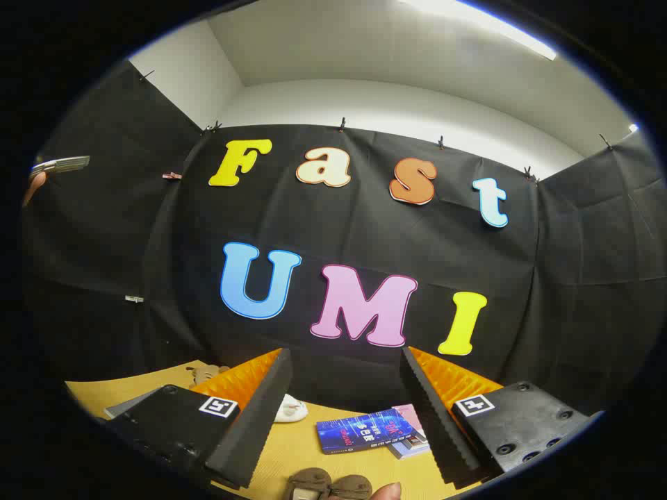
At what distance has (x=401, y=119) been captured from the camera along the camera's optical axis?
987 millimetres

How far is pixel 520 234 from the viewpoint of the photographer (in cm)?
75.0

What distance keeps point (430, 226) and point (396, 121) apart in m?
0.698

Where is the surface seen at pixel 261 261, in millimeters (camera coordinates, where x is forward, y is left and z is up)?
(870, 285, -50)

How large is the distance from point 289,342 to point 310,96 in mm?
1535

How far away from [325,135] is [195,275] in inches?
37.68

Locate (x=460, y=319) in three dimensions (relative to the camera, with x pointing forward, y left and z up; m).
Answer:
(0.737, -0.482, -0.305)

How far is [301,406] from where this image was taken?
1.787 feet

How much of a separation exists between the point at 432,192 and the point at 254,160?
83.1cm

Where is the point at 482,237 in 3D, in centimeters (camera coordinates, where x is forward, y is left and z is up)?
(77.7, -59.6, 6.3)

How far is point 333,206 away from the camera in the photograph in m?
0.876

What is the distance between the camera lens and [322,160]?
92.8 cm

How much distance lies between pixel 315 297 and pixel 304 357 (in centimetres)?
27.5

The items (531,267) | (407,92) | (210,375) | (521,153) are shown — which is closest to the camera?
(210,375)

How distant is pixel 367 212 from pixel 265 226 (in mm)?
415

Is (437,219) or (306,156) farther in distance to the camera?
(306,156)

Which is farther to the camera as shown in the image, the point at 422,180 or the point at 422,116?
the point at 422,116

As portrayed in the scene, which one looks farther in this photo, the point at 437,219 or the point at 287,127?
the point at 287,127

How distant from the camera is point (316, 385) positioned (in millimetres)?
732

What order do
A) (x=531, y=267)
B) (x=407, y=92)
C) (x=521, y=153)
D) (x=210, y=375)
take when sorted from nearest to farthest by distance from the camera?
(x=210, y=375)
(x=531, y=267)
(x=521, y=153)
(x=407, y=92)

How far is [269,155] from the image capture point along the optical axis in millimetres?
982

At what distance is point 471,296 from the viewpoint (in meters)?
0.746

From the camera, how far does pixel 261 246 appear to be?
883 mm
